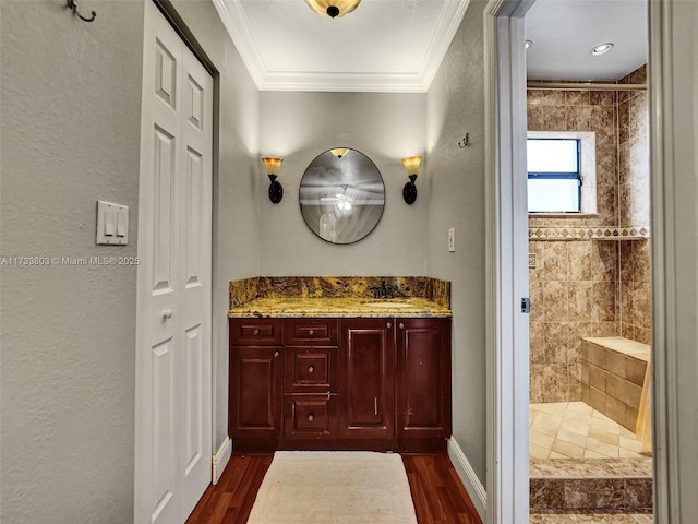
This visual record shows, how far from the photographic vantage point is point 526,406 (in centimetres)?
149

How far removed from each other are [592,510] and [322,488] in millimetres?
1354

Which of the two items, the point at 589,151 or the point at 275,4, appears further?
the point at 589,151

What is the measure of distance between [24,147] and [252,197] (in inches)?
75.1

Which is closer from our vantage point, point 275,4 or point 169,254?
point 169,254

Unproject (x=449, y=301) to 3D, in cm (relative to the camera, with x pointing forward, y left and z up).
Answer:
(225, -64, -25)

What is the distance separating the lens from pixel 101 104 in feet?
3.36

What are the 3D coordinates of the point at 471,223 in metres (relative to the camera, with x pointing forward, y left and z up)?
(1.82, -0.63, 0.20)

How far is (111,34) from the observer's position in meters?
1.06

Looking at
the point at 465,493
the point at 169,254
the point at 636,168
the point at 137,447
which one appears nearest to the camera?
the point at 137,447

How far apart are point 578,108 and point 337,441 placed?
10.4 ft

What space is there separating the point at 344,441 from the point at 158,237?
1.64 meters

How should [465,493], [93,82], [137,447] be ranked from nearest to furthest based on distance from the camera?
[93,82] < [137,447] < [465,493]

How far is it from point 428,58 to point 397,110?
46 centimetres

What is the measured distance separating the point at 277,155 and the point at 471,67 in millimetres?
1615

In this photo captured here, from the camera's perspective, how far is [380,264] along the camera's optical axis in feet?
9.43

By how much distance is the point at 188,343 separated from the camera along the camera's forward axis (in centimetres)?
169

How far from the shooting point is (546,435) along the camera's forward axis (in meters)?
2.35

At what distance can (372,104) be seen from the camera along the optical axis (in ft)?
9.43

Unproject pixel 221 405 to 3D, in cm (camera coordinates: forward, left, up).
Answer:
(209, 75, -84)

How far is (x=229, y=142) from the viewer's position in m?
2.16

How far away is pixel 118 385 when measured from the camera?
43.3 inches

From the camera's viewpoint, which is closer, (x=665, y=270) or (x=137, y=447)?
(x=665, y=270)
